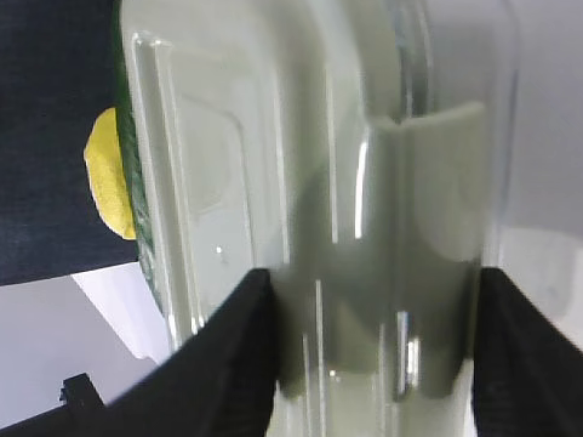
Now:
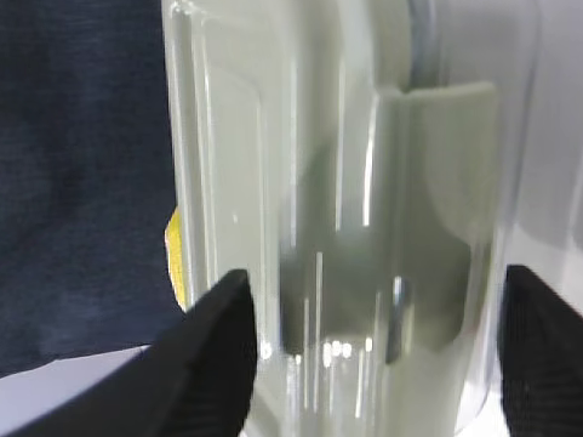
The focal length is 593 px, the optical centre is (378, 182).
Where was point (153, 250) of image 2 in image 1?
[78, 177]
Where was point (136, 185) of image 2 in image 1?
[57, 112]
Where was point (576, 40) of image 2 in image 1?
out of view
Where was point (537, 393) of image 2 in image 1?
on the gripper
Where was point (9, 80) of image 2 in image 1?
out of view
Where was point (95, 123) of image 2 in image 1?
[11, 51]
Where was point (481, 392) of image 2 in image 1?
hidden
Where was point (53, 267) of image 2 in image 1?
out of view
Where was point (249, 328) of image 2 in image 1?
on the gripper
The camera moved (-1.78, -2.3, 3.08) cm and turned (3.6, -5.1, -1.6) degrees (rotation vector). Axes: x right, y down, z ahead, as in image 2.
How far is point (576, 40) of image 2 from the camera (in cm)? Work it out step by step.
In image 1: out of view, so can't triangulate
Depth by eye ≈ 12.5 cm
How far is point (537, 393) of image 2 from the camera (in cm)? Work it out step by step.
In image 1: it moves with the camera, so can't triangulate
Depth by eye ≈ 9.4 cm
